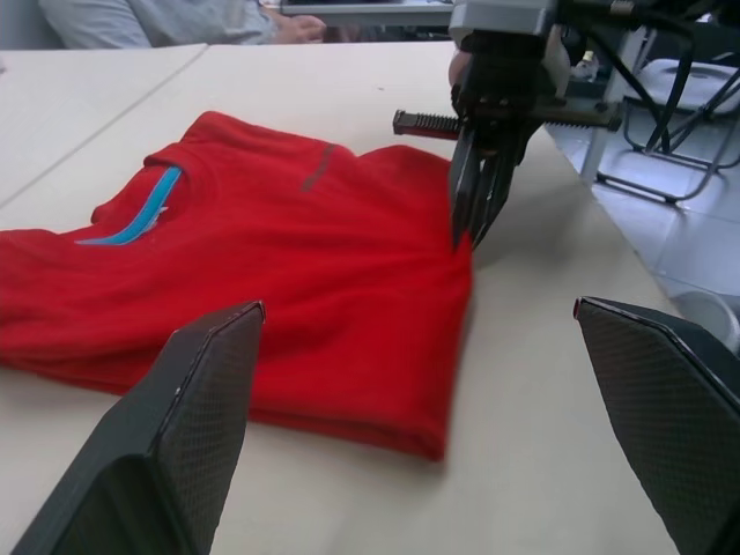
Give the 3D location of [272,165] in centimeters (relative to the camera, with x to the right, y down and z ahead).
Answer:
(-6.3, -7.2, 29.3)

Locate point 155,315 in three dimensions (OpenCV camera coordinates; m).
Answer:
(-0.085, 0.015, 0.180)

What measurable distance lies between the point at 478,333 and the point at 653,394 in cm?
11.8

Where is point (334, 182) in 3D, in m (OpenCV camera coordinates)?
(-0.022, -0.059, 0.282)

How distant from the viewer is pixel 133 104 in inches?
18.74

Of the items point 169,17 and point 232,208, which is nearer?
point 232,208

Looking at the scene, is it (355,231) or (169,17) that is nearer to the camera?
(355,231)

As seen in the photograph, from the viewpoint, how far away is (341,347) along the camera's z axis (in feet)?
0.598

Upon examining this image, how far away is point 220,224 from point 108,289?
0.069 meters

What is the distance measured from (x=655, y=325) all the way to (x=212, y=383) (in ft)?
0.242

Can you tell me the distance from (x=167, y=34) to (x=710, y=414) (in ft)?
3.261

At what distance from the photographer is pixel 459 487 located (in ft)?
0.468

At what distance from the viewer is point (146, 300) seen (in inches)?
7.35

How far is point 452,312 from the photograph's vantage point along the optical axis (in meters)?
0.195

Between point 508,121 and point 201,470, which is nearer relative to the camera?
point 201,470

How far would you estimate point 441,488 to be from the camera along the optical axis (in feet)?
0.468

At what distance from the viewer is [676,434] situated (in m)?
0.068

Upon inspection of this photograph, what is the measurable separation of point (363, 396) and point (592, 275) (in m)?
0.133

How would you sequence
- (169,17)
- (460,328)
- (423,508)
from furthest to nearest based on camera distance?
(169,17) > (460,328) > (423,508)

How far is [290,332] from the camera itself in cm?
18.3

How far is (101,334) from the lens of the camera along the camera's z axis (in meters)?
0.173

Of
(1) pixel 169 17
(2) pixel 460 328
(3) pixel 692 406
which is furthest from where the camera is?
(1) pixel 169 17

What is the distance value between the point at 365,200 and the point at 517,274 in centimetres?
9.7
